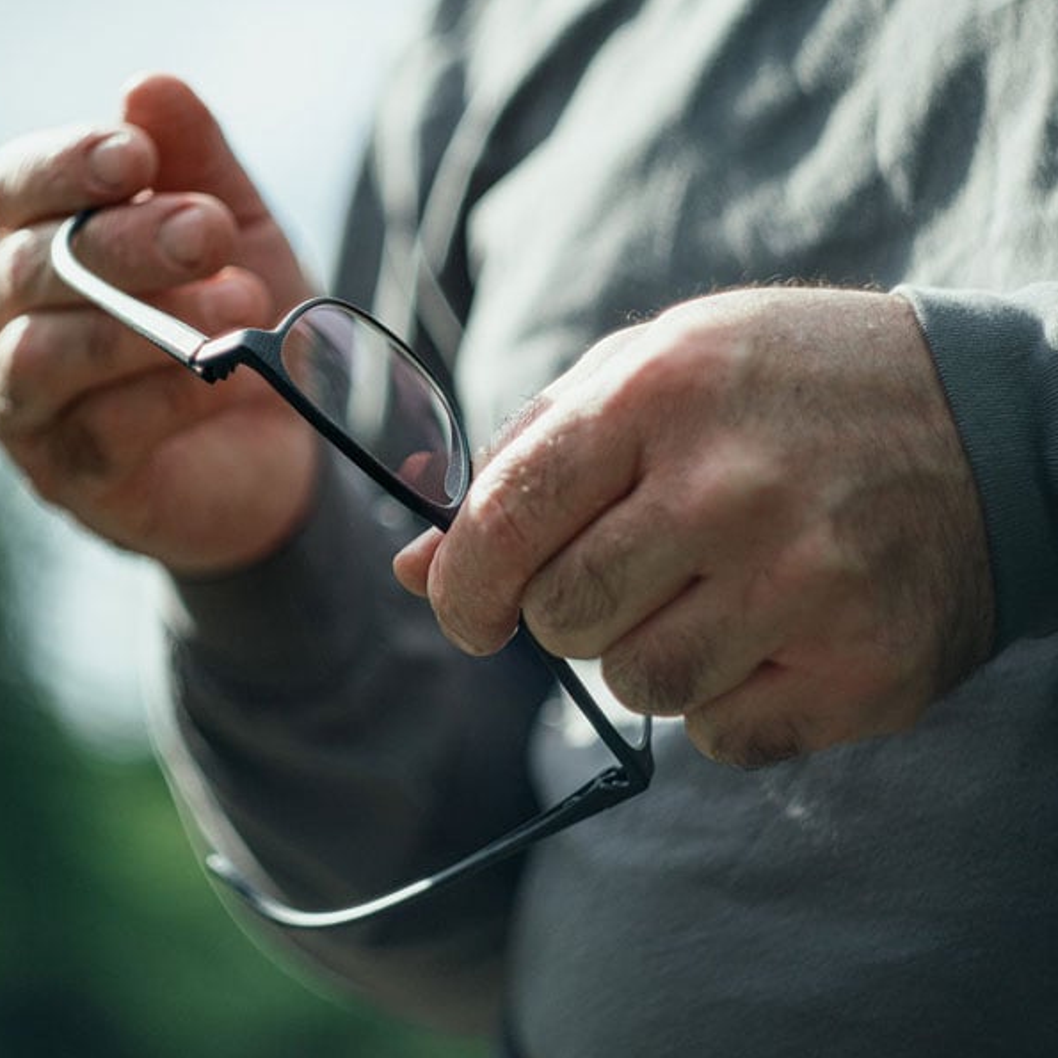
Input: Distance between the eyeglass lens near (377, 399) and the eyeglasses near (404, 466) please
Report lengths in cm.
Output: 5.1cm
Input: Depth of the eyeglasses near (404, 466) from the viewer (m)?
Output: 0.495m
